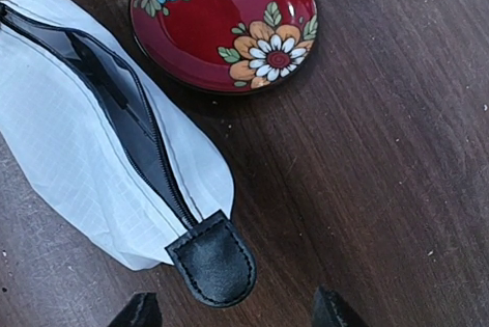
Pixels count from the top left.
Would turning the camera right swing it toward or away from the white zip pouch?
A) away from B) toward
A
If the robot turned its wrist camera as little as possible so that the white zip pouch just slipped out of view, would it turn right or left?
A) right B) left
A
